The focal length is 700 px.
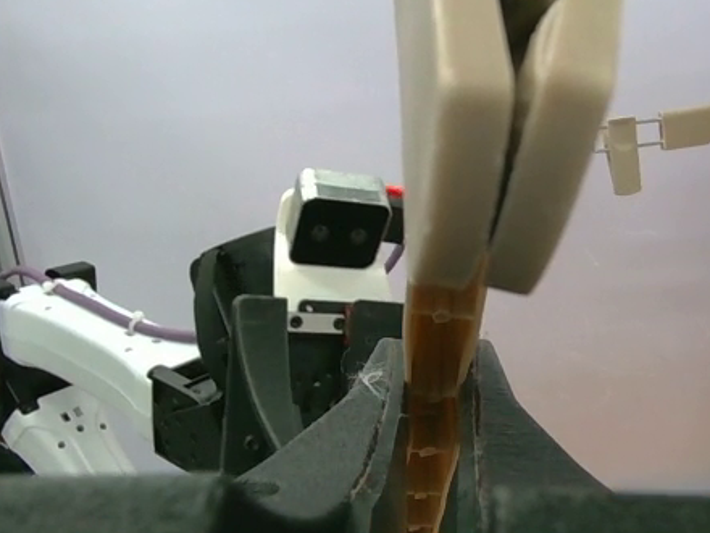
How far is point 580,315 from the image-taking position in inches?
31.26

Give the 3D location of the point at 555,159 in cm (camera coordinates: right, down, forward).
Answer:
(2.1, -1.1, 7.1)

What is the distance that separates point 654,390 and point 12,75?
0.81 meters

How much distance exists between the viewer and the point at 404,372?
116 mm

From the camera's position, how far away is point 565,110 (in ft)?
0.22

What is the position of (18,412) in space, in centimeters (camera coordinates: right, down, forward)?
(-25.5, 11.3, 58.3)

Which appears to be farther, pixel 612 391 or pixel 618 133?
pixel 612 391

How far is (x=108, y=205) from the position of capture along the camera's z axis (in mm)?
829

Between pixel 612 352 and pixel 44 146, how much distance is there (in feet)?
2.25

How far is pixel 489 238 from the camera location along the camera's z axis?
0.08 metres

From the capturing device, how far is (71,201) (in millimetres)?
832

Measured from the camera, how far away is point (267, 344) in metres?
0.29

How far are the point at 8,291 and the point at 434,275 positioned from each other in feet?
1.75

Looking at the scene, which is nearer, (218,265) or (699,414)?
(218,265)

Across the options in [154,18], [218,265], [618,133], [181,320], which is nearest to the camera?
[218,265]

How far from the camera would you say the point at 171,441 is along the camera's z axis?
446 mm

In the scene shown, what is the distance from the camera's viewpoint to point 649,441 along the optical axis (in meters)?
0.81

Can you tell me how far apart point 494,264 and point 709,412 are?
0.85 m

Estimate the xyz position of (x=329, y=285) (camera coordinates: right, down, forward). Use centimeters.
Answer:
(-1.0, 0.9, 33.6)

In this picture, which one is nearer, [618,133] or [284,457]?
[284,457]

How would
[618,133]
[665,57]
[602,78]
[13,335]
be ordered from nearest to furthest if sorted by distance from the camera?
1. [602,78]
2. [618,133]
3. [13,335]
4. [665,57]

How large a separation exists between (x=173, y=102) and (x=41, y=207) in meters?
0.19

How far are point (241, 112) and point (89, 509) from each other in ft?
2.56
